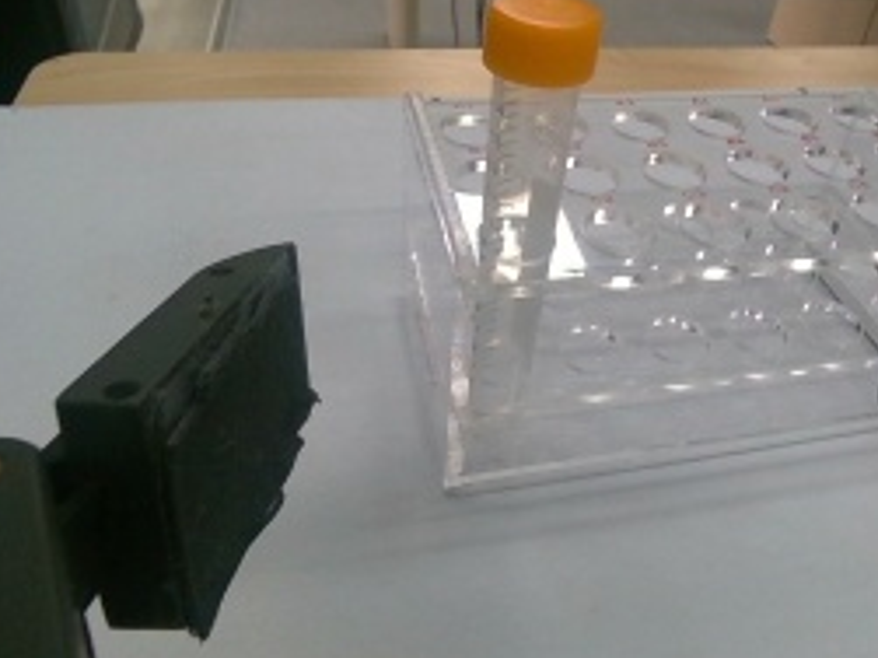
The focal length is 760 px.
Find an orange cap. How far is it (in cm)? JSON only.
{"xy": [540, 50], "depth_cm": 13.0}
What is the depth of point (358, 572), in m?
0.18
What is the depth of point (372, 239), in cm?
27.5
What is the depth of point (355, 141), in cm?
32.5
